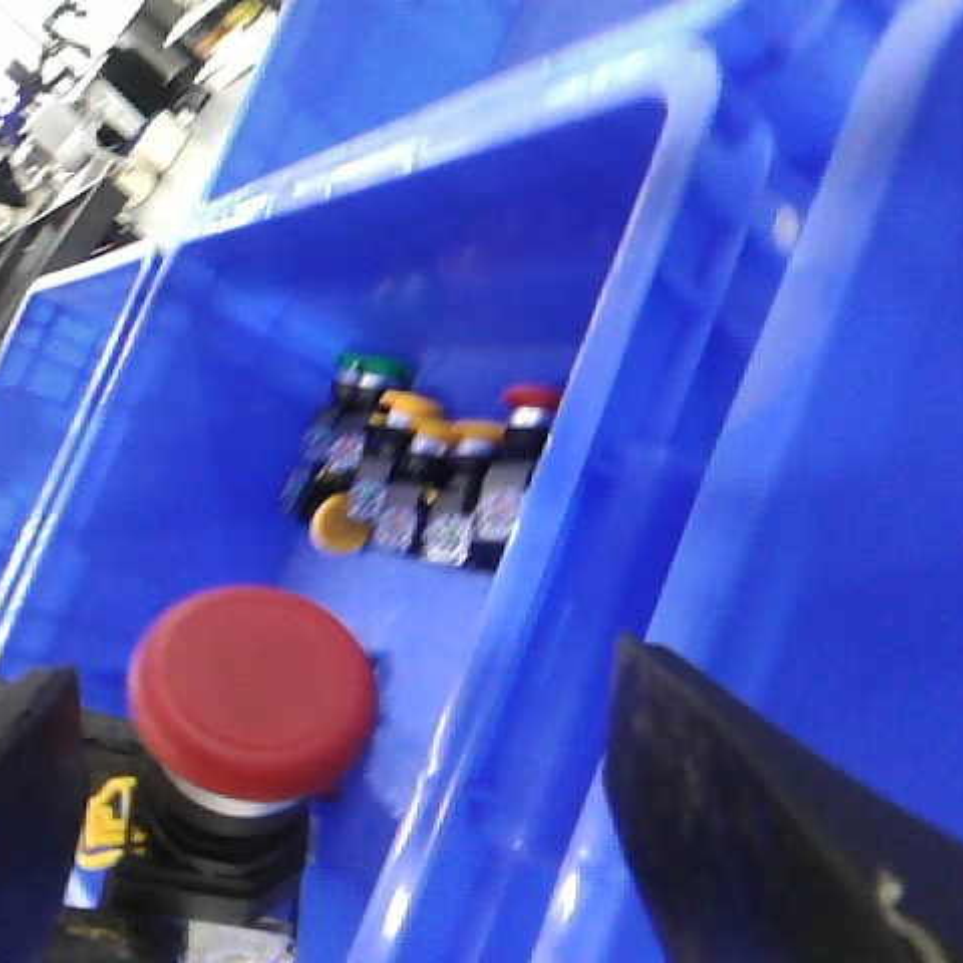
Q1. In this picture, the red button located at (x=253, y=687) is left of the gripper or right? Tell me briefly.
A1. Easy: left.

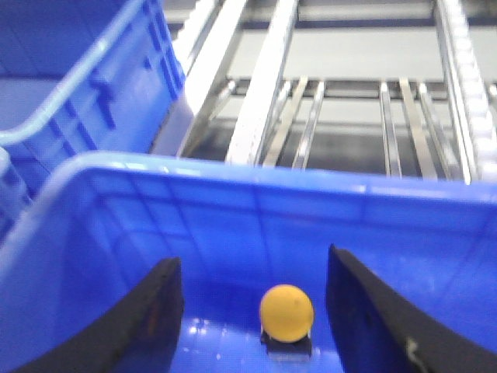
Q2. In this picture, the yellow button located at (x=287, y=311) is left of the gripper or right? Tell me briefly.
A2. Easy: right.

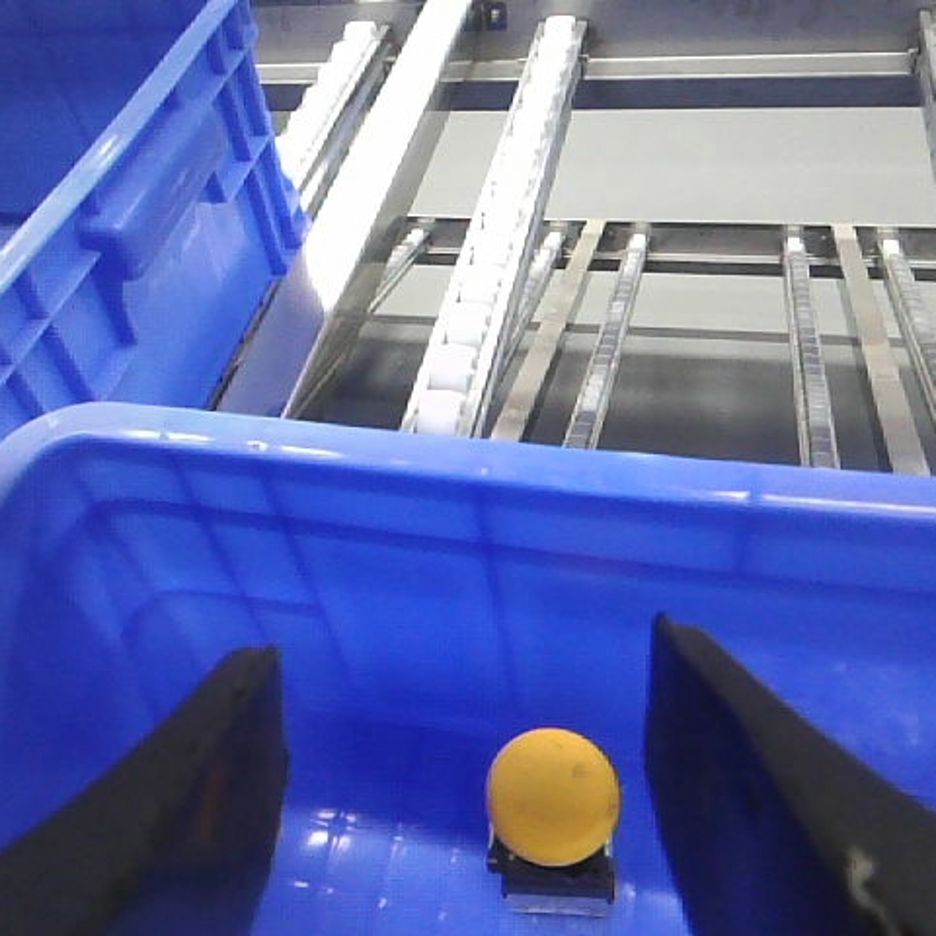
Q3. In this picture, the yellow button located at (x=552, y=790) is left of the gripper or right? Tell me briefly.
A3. Easy: right.

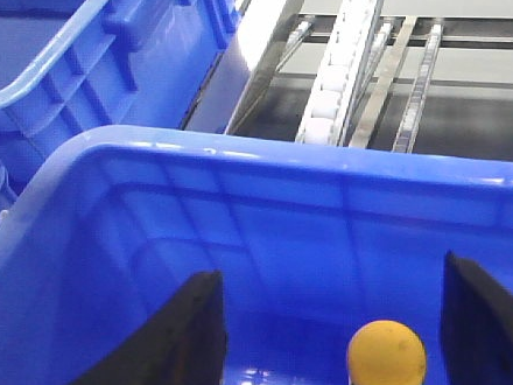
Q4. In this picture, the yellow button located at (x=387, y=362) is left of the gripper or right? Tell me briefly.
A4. Easy: right.

